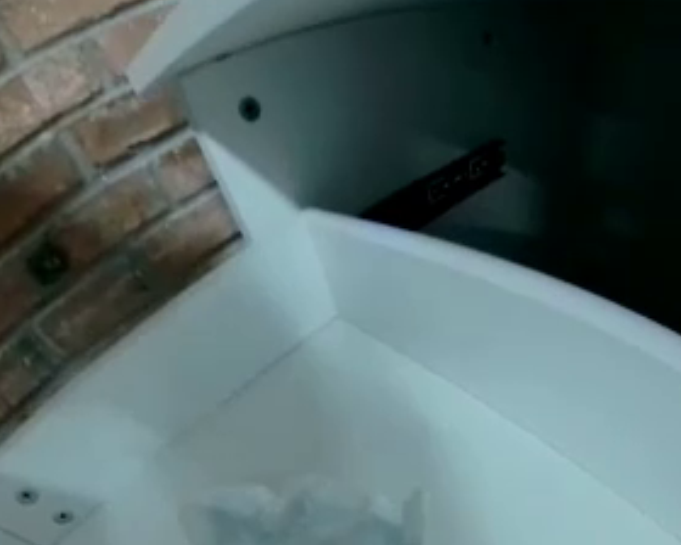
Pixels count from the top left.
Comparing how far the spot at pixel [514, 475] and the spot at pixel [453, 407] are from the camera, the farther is the spot at pixel [453, 407].
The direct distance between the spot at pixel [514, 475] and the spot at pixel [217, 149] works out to 235 millimeters.
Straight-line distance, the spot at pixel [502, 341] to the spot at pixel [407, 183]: 177 millimeters.
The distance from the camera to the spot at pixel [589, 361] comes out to 132 millimeters.
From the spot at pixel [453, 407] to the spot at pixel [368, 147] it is 190 millimeters.
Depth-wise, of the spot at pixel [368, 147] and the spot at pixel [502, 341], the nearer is the spot at pixel [502, 341].
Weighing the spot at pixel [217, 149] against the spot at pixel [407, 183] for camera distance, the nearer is the spot at pixel [217, 149].
